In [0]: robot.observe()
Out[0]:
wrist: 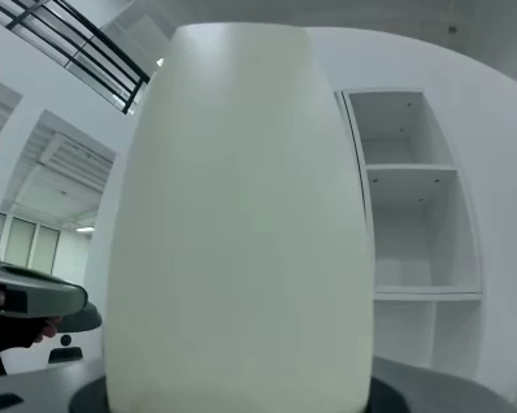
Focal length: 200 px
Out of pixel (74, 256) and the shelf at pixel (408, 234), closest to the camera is the shelf at pixel (408, 234).
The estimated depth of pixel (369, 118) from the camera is 0.67 meters.
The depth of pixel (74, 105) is 1.33 meters.
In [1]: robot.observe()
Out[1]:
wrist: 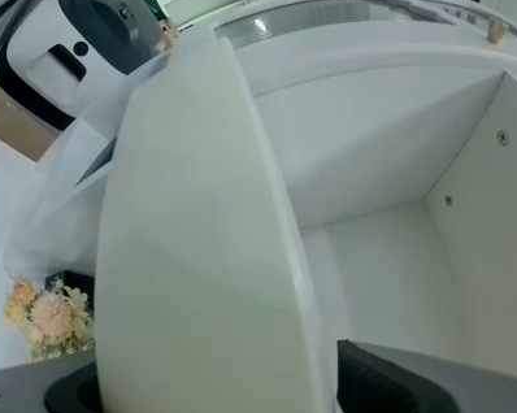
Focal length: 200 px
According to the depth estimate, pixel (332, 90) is 0.13 meters from the camera.
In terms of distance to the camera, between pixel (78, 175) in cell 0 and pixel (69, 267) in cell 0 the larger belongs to pixel (69, 267) in cell 0.
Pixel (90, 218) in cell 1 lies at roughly 0.19 meters from the camera.
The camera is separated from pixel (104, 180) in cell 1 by 0.15 meters.
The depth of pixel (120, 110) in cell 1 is 0.33 meters.
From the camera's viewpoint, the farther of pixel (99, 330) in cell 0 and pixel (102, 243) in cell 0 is pixel (102, 243) in cell 0.
